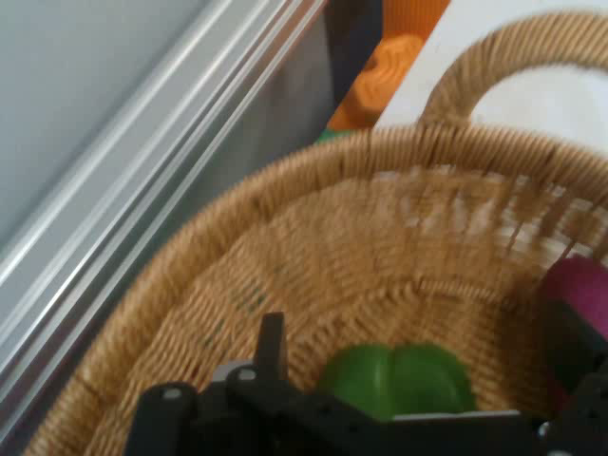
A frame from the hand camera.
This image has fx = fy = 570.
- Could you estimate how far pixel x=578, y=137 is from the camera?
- 35.3 centimetres
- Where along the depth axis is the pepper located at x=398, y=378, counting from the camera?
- 21.1 centimetres
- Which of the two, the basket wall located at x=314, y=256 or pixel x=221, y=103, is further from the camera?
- pixel x=221, y=103
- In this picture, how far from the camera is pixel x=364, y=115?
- 59.5 centimetres
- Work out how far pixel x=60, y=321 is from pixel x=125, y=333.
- 12.5 centimetres
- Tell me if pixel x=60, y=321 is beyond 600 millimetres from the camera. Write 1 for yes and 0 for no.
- 0
